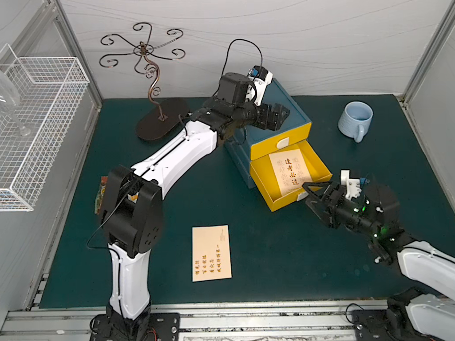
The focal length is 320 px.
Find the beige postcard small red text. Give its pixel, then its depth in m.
(211, 259), 0.859 m
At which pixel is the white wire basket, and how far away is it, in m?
(24, 114), 0.685 m
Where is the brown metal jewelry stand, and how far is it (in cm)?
(158, 125), 113.0 cm
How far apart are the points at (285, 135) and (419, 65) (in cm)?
64.2
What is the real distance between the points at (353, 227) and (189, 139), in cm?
42.5
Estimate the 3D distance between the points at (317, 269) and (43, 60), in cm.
85.3
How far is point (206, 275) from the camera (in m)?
0.834
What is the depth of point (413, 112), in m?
1.267
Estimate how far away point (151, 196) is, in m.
0.491
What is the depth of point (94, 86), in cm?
119.0
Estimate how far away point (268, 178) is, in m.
0.935
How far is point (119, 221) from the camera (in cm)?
52.3
